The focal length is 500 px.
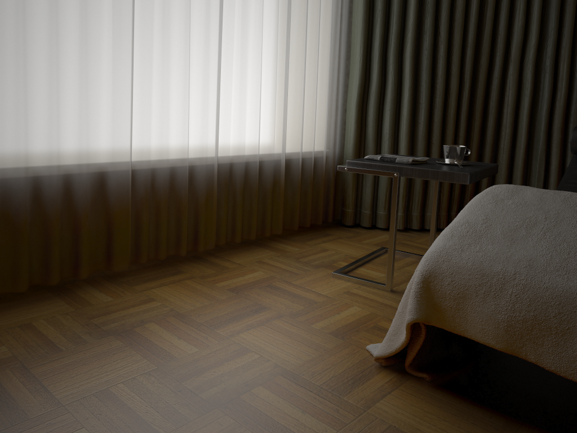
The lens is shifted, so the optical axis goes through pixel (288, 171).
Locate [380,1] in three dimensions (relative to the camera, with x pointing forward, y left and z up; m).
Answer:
(2.91, -0.54, 0.99)

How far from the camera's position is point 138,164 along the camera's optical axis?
2098mm

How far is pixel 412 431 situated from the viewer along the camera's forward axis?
1154 mm

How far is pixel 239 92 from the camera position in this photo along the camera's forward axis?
244 centimetres

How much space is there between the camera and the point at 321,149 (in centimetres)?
294

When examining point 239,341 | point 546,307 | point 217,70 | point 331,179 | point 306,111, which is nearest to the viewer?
point 546,307

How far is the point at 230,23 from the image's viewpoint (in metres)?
2.35

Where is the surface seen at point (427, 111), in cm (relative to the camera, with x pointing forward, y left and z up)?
(299, -84, 36)

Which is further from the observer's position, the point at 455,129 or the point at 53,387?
the point at 455,129

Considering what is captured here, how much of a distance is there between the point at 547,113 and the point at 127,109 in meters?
2.46

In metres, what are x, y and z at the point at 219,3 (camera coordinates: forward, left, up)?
(2.28, 0.32, 0.77)

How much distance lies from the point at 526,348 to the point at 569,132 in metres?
2.35

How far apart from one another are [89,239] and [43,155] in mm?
370

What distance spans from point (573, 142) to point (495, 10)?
118 centimetres

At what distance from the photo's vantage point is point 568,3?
2.98 meters

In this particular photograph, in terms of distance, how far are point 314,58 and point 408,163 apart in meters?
1.02

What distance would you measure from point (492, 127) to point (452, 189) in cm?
45

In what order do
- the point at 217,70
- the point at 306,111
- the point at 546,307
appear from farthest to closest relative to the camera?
the point at 306,111, the point at 217,70, the point at 546,307

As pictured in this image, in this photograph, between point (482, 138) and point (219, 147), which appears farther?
point (482, 138)

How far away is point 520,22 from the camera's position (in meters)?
3.00

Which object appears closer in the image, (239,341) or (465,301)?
(465,301)

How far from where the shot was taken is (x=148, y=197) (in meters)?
2.13

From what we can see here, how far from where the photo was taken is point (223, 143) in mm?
2417
